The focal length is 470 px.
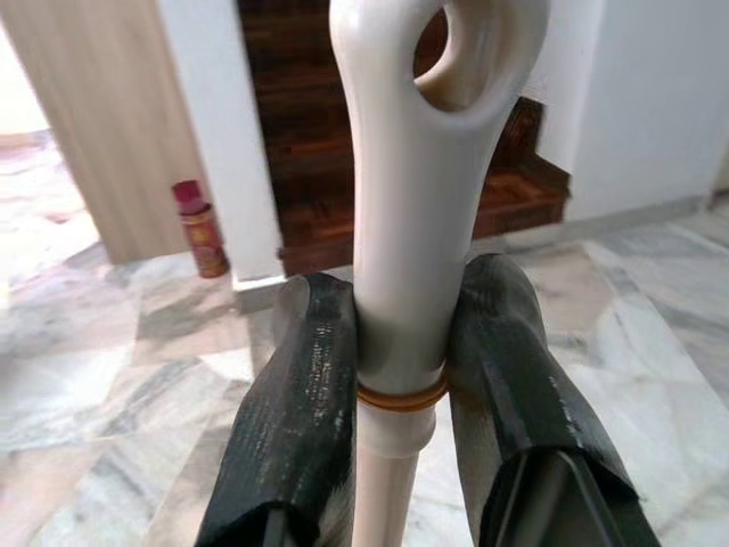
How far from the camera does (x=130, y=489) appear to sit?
91.8 centimetres

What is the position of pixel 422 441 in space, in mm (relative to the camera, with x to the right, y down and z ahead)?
(13, 40, 107)

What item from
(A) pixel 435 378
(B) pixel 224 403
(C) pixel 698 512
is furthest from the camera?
(B) pixel 224 403

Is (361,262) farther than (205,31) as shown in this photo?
No

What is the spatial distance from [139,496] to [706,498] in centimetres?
105.9

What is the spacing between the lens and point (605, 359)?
1092 mm

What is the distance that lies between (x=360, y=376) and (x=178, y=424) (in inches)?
42.69

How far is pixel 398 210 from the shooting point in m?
0.07

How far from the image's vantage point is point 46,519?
2.905 ft

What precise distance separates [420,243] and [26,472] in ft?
4.02

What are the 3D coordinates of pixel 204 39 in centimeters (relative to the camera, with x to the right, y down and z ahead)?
(-33.4, -48.5, 95.9)

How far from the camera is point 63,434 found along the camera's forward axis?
1042mm

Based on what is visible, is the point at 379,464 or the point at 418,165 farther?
the point at 379,464

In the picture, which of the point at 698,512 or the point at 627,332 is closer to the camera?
the point at 698,512

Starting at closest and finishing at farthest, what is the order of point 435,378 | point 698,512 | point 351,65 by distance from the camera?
point 351,65 → point 435,378 → point 698,512

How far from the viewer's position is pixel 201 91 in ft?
3.33

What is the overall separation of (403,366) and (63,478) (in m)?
1.14

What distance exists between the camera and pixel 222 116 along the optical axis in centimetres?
105.2

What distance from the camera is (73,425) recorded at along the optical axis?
106.1cm

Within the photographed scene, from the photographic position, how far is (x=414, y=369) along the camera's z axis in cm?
9.1

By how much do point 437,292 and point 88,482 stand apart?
111.8cm

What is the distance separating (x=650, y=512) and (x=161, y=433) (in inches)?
38.72

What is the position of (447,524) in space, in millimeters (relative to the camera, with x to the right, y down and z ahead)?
(145, 448, 814)
